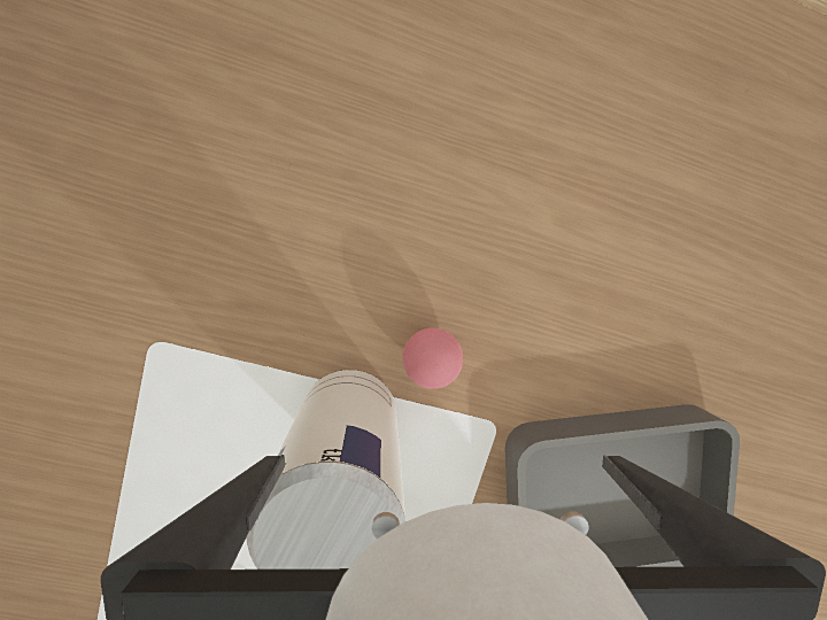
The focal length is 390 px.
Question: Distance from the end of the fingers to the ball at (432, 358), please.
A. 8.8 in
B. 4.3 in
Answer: B. 4.3 in

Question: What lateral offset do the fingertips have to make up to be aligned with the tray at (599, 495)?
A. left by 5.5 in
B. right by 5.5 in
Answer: B. right by 5.5 in

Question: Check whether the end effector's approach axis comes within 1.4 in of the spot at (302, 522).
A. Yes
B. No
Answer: B. No

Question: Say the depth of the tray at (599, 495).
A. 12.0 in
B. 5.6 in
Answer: A. 12.0 in

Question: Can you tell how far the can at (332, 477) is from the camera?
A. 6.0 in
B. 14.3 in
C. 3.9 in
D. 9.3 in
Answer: A. 6.0 in

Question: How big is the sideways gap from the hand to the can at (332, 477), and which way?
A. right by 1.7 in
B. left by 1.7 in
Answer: B. left by 1.7 in

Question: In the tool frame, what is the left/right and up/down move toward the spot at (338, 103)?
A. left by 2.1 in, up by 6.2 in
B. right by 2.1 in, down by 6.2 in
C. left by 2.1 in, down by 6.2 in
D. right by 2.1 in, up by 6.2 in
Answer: A. left by 2.1 in, up by 6.2 in

